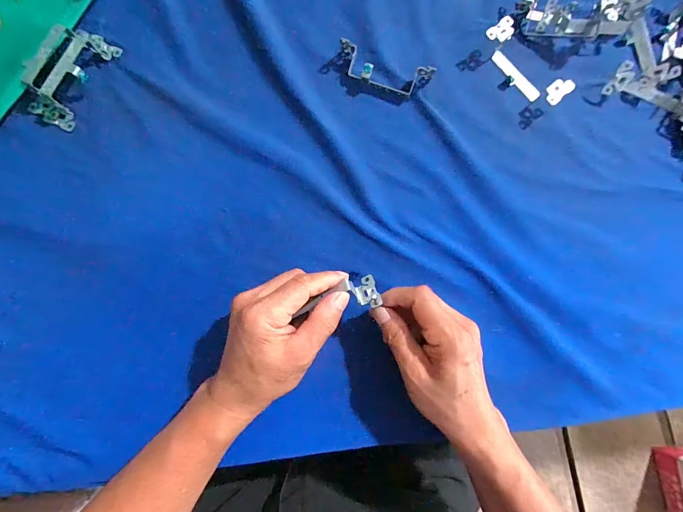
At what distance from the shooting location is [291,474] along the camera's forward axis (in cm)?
37.8

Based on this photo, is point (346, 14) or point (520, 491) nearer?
point (520, 491)

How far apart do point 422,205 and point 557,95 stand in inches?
7.01

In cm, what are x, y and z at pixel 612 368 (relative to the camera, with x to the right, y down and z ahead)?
(27.6, 11.4, 34.8)

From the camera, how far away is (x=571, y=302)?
35.4 centimetres

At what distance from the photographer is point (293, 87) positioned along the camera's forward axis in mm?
367

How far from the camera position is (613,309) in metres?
0.351

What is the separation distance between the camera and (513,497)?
0.877 feet

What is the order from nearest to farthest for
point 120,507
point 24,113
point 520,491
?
point 120,507
point 520,491
point 24,113

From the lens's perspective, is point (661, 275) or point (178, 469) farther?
point (661, 275)

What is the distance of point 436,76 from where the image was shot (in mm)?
381

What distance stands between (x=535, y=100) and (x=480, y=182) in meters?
0.116

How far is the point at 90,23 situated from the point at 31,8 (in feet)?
0.171

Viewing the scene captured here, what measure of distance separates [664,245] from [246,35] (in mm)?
494

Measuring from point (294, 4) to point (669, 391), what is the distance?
56.3 cm

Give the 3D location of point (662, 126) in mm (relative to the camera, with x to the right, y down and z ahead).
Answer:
(353, -142, 376)

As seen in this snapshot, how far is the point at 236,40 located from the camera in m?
0.371

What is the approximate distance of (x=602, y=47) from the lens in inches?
15.21

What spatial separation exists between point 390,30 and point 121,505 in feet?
1.649

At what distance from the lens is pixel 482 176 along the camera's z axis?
0.361m

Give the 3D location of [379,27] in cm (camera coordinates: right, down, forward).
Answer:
(4.3, -25.8, 38.6)

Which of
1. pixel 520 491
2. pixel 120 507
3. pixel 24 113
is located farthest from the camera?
pixel 24 113
